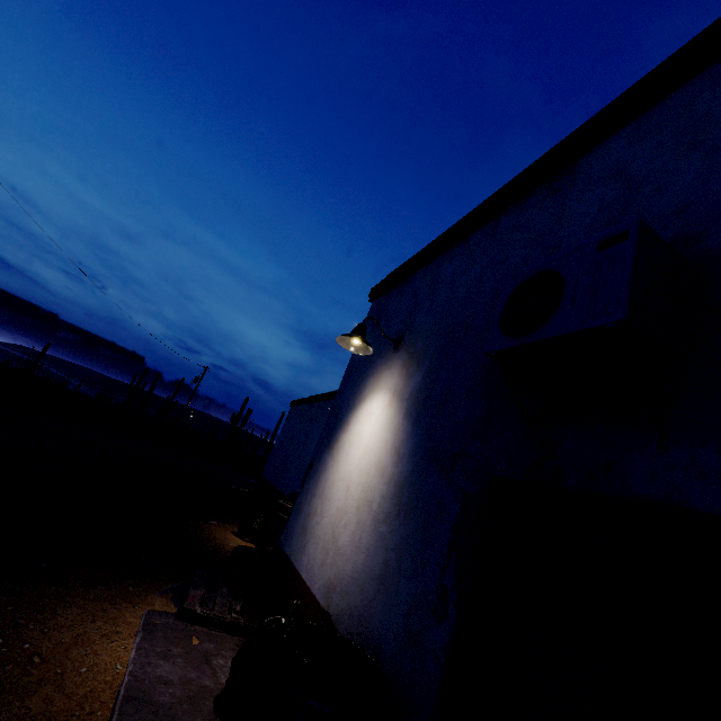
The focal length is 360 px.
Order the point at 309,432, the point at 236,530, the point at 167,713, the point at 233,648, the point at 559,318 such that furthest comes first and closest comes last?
the point at 309,432 → the point at 236,530 → the point at 233,648 → the point at 167,713 → the point at 559,318

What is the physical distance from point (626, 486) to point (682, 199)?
1.55 metres

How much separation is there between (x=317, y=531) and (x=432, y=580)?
2.12m

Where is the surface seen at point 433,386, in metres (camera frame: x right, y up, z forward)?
(0.66, -0.24, 3.27)

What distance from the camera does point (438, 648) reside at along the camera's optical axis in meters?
2.00

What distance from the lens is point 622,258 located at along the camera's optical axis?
1.56 meters

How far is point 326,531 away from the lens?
3877mm

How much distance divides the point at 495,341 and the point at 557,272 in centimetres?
47

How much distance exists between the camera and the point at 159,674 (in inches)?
113

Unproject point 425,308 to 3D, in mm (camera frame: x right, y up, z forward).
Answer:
(755, 611, 4203)

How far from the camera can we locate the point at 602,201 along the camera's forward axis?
2.44 meters

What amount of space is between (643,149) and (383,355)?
3105 mm

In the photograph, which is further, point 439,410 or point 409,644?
point 439,410

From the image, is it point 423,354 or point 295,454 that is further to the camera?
point 295,454

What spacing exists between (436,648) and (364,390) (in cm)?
301

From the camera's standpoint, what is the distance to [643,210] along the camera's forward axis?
2.10 meters

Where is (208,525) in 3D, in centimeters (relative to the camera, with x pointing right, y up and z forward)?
(-327, -356, 779)

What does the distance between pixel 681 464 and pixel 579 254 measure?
1.03m

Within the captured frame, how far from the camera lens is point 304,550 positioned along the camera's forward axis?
13.6ft

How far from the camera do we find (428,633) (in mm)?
2102

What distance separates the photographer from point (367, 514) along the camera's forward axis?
3.28m

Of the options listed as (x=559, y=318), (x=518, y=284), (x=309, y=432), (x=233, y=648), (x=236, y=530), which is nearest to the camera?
(x=559, y=318)

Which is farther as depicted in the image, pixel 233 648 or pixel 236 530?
pixel 236 530
